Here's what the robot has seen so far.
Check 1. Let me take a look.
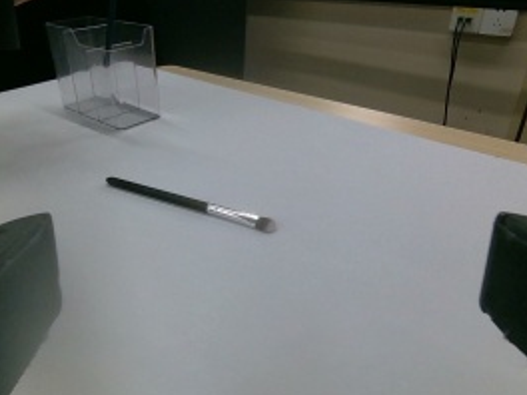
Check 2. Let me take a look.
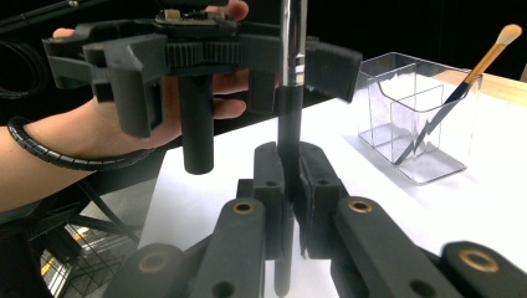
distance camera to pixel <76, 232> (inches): 61
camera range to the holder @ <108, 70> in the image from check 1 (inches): 17
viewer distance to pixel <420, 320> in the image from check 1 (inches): 9
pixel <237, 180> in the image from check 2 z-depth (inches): 15
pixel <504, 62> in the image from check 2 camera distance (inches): 38
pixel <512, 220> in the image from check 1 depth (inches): 3
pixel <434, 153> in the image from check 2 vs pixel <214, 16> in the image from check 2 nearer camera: pixel <214, 16> in the image from check 2
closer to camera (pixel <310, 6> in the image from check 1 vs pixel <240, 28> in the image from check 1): pixel <240, 28> in the image from check 1
